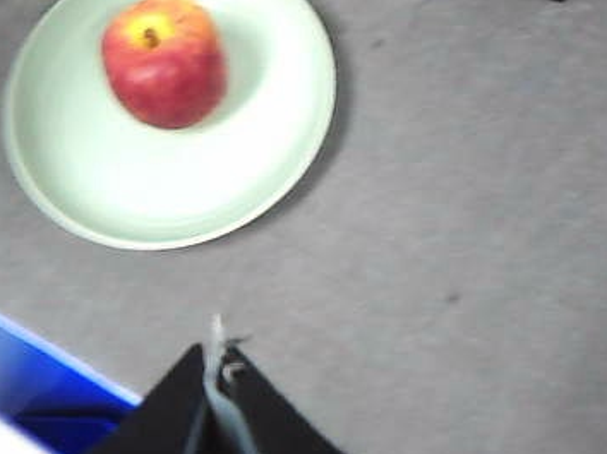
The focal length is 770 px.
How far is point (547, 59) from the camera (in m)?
0.457
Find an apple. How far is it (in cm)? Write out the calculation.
Pixel: (162, 47)
Opposite edges: (108, 80), (220, 46)
Size in the image = √((220 − 108)² + (80 − 46)²) = 117 px
True size ≈ 6.5 cm
Distance from the camera = focal length × true size ÷ size in the image = 770 × 6.5 ÷ 117 = 42.8 cm
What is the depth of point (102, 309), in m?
0.448
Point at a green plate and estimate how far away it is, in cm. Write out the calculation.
Pixel: (127, 184)
Opposite edges: (5, 140), (333, 58)
Size in the image = √((333 − 5)² + (140 − 58)²) = 338 px
True size ≈ 20.2 cm
Distance from the camera = focal length × true size ÷ size in the image = 770 × 20.2 ÷ 338 = 46.0 cm
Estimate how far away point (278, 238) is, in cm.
44.7
